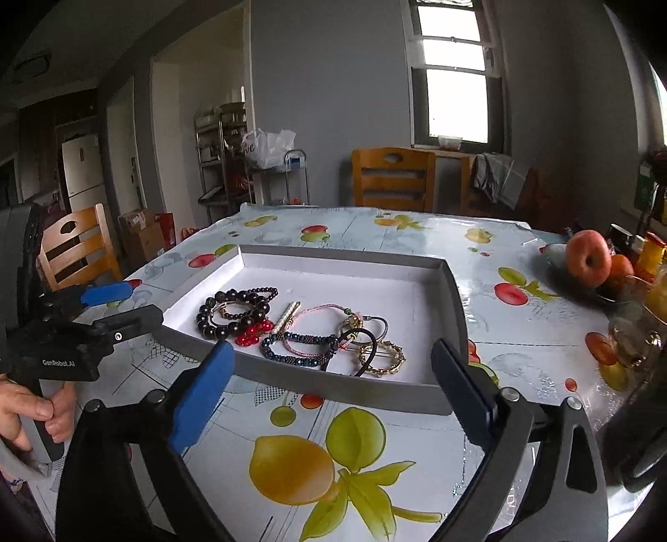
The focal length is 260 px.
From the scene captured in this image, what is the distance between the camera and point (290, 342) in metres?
0.240

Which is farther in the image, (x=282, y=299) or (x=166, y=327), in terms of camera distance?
(x=282, y=299)

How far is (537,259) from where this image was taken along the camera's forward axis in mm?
359

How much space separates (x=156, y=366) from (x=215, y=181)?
2697mm

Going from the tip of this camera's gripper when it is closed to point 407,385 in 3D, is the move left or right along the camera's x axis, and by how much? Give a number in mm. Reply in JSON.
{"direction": "right", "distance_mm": 48}

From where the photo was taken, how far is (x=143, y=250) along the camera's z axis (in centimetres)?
167.5

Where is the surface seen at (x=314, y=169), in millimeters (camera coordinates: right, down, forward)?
(-90, -590, 1368)

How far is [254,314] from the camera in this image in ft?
0.824

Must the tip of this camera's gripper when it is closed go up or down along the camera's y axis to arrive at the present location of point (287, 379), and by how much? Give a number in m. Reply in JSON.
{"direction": "down", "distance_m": 0.043}

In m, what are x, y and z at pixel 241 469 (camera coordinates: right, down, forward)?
(-0.060, 0.131, 0.128)

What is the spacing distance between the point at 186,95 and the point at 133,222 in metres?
1.419

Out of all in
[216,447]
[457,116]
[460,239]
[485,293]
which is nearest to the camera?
[216,447]

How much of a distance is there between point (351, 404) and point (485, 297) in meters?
0.221

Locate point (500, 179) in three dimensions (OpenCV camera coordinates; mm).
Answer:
(758, -421, 906)

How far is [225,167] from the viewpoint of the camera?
223.3 cm

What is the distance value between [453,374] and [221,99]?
3257mm

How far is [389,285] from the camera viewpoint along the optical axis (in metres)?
0.316

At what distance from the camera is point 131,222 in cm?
152.5

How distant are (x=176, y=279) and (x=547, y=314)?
54.9 centimetres

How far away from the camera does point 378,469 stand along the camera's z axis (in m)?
0.128

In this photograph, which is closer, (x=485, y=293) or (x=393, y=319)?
(x=393, y=319)

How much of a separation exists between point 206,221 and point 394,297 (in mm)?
2740

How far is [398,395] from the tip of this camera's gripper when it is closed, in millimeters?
70

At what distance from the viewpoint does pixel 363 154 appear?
3.838 feet

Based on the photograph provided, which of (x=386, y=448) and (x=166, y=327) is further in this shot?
(x=166, y=327)

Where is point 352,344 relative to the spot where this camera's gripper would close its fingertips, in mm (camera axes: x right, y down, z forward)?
(20, 29, 103)

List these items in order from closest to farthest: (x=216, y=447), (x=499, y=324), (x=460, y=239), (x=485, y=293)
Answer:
(x=216, y=447) < (x=499, y=324) < (x=485, y=293) < (x=460, y=239)
